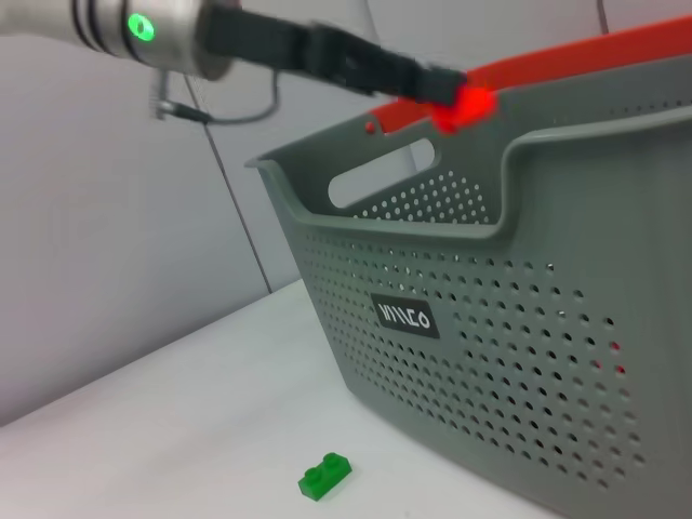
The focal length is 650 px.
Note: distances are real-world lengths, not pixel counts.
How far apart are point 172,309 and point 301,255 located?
0.381 meters

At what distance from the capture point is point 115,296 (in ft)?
2.463

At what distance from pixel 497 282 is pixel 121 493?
1.161 feet

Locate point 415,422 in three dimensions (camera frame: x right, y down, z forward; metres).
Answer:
(0.039, 0.099, 0.407)

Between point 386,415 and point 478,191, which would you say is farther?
point 478,191

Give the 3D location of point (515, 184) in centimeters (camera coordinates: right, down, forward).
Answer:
(5.9, -2.8, 23.9)

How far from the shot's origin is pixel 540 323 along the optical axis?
273mm

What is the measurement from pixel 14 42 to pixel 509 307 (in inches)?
24.11

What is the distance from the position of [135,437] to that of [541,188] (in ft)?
1.501

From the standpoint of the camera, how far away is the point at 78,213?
0.720 metres

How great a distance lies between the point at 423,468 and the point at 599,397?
0.534 feet

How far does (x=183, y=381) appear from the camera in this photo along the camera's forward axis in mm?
650

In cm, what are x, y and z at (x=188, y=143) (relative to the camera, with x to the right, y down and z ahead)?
(-18.9, -13.7, 76.0)

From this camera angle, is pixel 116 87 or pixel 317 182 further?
pixel 116 87

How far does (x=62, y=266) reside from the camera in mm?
722

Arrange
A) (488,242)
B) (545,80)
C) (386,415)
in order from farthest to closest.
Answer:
(545,80)
(386,415)
(488,242)

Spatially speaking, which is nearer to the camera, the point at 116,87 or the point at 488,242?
the point at 488,242

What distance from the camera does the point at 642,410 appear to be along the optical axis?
25.2 cm

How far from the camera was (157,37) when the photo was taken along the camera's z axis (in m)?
0.363

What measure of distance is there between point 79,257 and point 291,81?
0.321 meters

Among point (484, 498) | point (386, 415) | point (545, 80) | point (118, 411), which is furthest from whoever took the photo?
point (118, 411)

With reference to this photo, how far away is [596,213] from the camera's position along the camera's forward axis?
224 mm

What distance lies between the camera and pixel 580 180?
0.726 ft
